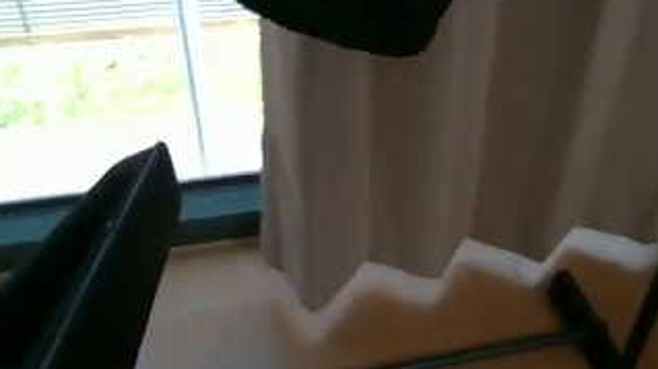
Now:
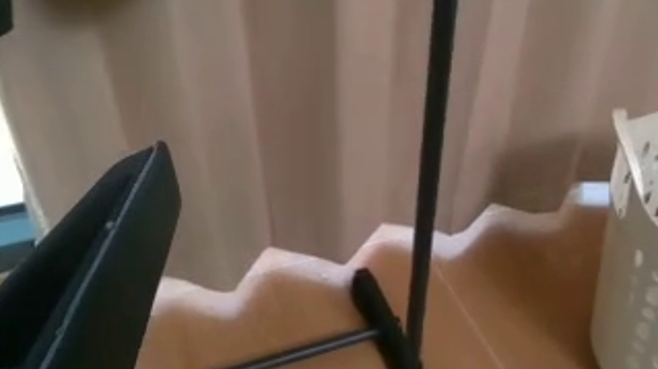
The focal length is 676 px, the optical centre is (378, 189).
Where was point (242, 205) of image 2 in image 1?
[459, 197]
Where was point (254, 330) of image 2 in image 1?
[453, 321]
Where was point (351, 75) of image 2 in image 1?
[594, 78]
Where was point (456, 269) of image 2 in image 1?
[651, 280]
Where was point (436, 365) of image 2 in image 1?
out of view
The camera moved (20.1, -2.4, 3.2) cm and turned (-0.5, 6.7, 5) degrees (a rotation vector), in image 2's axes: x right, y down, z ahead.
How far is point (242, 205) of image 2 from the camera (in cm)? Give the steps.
Same point in image 1: (459, 197)
Lens distortion: small
Corrected for the turn = (459, 197) rotated by (0.5, -6.7, -5) degrees = (380, 187)
Parallax in x = 380 - 242 = 138 px
Pixels from centre = 380 - 378 = 2 px
Depth = (focal length × move right - pixels from centre × move ahead) / parallax = (676 × 20.1 - 2 × 3.2) / 138 = (13587.6 - 6.4) / 138 = 13581.2 / 138 = 98.4 cm
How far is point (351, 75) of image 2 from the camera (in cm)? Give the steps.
Same point in image 1: (594, 78)
Lens distortion: small
Corrected for the turn = (594, 78) rotated by (0.5, -6.7, -5) degrees = (500, 61)
Parallax in x = 500 - 351 = 149 px
Pixels from centre = 500 - 378 = 122 px
Depth = (focal length × move right - pixels from centre × move ahead) / parallax = (676 × 20.1 - 122 × 3.2) / 149 = (13587.6 - 390.4) / 149 = 13197.2 / 149 = 88.6 cm
